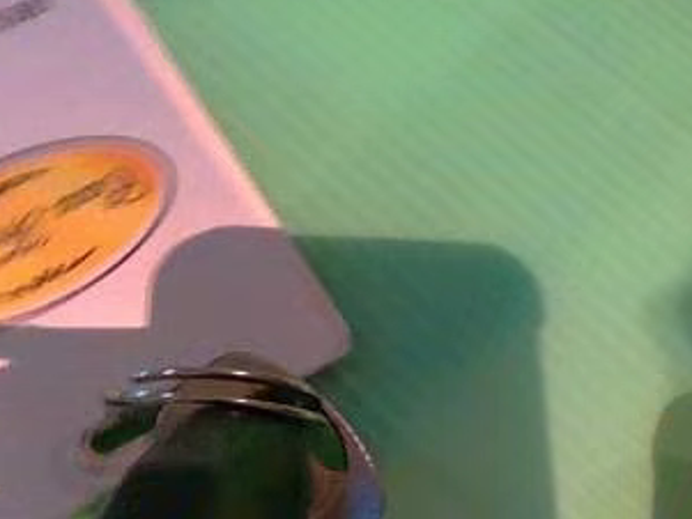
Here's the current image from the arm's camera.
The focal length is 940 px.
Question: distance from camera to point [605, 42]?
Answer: 15.0 cm

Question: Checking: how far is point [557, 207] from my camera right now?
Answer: 13.5 cm

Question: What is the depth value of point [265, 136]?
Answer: 14.0 cm

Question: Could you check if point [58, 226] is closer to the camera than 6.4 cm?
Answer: no

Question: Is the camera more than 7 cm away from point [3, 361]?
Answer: yes

